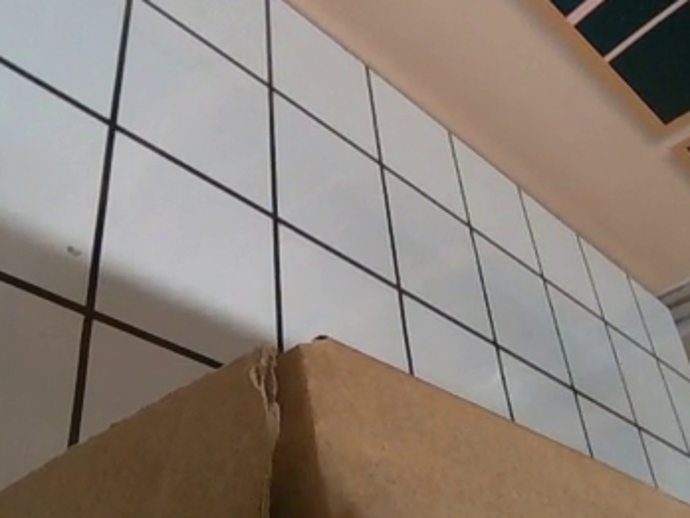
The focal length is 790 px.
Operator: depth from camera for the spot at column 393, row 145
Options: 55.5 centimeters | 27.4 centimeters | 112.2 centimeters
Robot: 55.5 centimeters
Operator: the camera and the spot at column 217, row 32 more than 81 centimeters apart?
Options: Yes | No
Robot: No
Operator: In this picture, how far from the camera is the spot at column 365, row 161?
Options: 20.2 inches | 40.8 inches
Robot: 20.2 inches
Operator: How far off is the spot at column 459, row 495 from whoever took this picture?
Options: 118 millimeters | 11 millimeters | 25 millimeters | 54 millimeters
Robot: 118 millimeters
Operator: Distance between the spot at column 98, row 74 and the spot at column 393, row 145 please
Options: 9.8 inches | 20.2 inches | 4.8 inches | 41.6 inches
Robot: 9.8 inches
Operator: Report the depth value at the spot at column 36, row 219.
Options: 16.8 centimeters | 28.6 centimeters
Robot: 28.6 centimeters
